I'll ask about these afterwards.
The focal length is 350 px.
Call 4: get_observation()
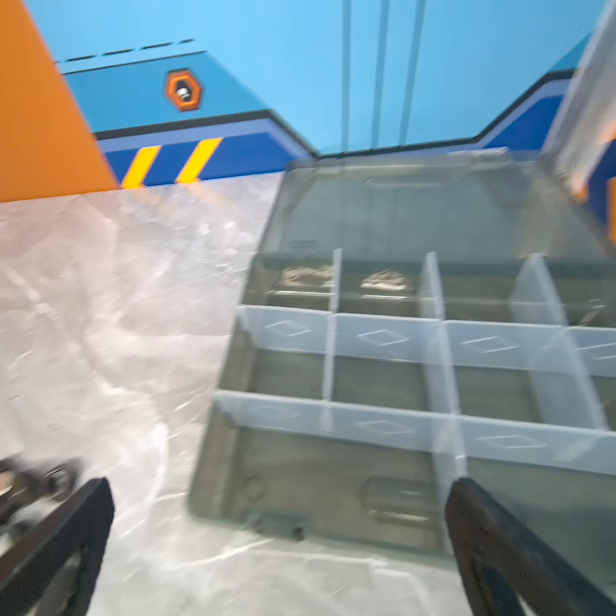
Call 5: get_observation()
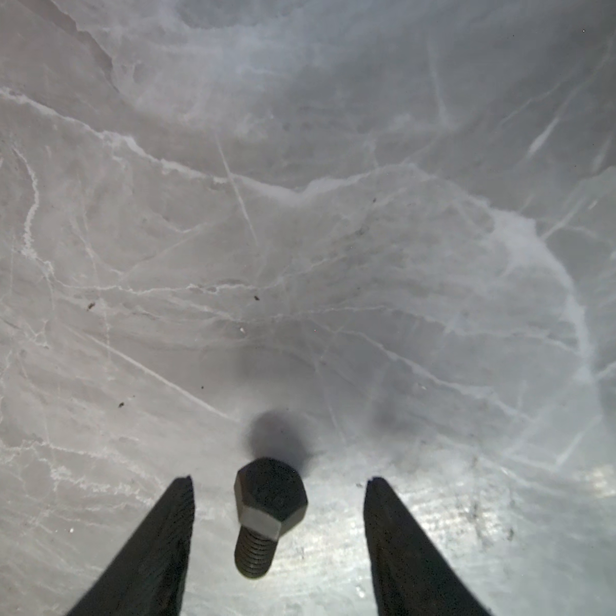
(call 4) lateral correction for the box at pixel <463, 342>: 133 millimeters right.
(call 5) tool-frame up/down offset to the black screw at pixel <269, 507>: 11 millimeters down.
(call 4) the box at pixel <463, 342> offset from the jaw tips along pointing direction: 142 millimeters.
